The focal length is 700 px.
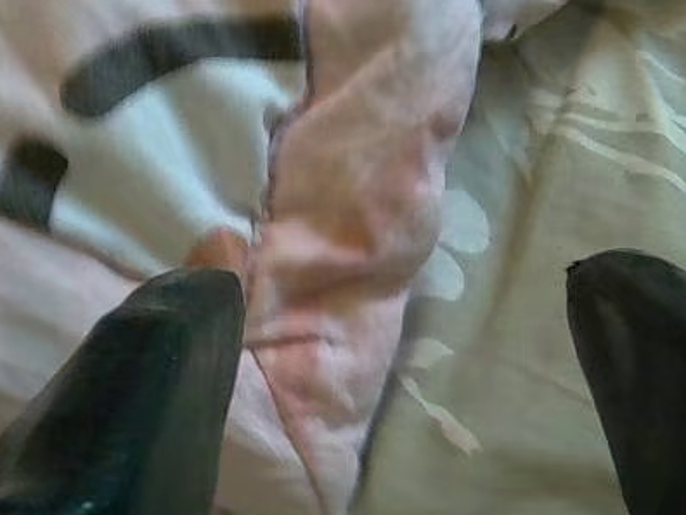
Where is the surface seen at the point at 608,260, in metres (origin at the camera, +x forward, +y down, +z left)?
(0.094, 0.001, -0.037)

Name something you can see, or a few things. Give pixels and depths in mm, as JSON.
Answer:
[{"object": "white bedsheet", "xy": [664, 163], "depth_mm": 212}]

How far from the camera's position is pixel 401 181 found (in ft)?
0.577

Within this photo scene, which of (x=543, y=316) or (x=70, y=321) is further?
(x=543, y=316)

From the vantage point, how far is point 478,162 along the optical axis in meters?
0.217

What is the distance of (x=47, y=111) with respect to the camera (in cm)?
14.8

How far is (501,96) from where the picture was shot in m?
0.224

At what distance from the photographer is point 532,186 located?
21.5 cm

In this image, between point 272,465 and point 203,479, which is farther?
point 272,465

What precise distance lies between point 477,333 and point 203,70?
0.335 ft

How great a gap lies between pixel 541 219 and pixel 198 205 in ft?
0.348

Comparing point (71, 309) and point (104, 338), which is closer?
point (104, 338)

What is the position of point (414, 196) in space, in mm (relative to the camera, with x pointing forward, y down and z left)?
(178, -15, -18)

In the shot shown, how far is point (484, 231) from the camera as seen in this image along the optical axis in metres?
0.211

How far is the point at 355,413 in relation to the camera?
18.3 centimetres

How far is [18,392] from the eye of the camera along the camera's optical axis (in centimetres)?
14.8

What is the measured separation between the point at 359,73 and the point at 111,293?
7.7 cm

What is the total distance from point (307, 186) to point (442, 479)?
0.285ft
